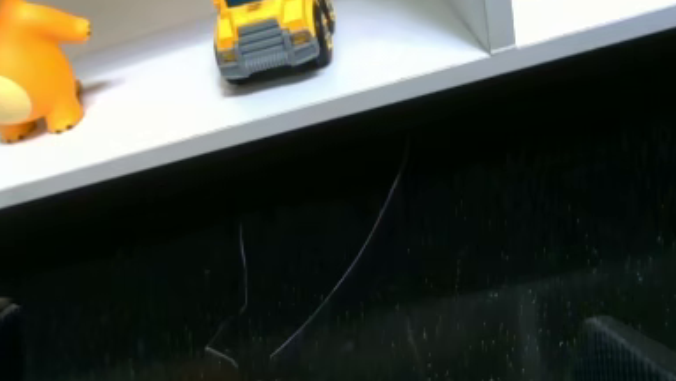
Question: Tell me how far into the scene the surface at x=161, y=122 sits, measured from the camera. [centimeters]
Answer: ~32.0 centimeters

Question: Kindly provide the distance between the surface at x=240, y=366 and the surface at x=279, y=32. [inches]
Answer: ~6.7 inches

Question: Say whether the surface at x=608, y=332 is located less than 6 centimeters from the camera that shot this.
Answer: No

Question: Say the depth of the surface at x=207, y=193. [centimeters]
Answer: ~41.5 centimeters

